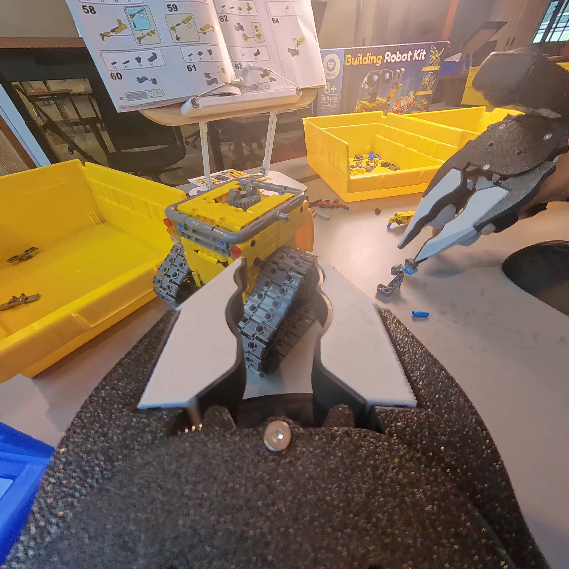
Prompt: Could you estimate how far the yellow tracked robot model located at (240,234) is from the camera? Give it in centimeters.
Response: 16.2 cm

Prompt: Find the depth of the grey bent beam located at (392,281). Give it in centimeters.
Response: 26.9 cm

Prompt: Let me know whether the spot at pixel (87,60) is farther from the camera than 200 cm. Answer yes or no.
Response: no

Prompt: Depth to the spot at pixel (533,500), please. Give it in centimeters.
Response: 14.1 cm

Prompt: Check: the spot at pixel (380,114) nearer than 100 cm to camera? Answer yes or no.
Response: yes

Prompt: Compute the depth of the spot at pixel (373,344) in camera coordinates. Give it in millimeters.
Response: 79 mm

